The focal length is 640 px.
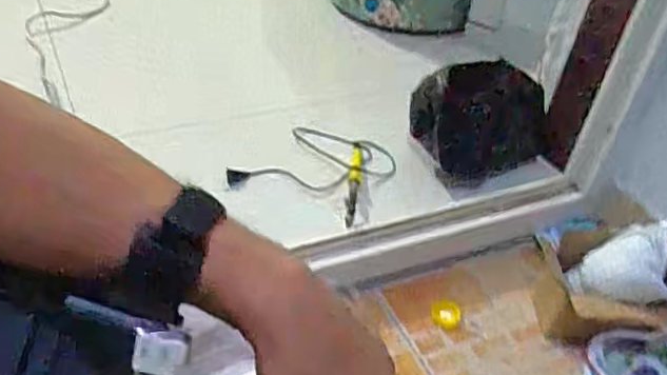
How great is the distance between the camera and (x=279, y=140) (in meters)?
1.221

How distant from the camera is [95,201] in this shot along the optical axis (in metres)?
0.325

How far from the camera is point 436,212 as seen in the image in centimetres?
101.1

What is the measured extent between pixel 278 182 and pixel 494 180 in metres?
0.367

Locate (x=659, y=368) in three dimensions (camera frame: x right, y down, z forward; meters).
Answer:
(0.430, 0.240, 0.849)

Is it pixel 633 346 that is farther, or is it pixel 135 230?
pixel 633 346

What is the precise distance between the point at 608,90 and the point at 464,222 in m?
0.290

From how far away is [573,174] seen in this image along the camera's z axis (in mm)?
1066

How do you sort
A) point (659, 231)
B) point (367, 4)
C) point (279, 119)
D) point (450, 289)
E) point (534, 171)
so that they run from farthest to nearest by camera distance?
point (367, 4)
point (279, 119)
point (534, 171)
point (450, 289)
point (659, 231)

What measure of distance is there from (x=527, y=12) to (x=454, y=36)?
0.180m

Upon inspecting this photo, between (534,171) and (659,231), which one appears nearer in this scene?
(659,231)

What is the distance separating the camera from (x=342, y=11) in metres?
1.557

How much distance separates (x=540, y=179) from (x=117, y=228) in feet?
2.849

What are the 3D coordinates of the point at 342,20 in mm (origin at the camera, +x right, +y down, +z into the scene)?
(20, -391, 1561)

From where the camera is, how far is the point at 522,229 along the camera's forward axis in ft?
3.362

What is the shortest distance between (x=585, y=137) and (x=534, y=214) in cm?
14.6

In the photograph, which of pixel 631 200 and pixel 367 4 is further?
pixel 367 4

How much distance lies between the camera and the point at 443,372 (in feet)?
2.839

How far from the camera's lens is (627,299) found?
85.1 centimetres

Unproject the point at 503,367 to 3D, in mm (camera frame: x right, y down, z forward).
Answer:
(233, 249, 875)

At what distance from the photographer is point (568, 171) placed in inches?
42.11

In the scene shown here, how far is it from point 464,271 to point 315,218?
24.1 centimetres

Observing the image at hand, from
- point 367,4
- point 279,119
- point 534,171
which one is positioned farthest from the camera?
point 367,4
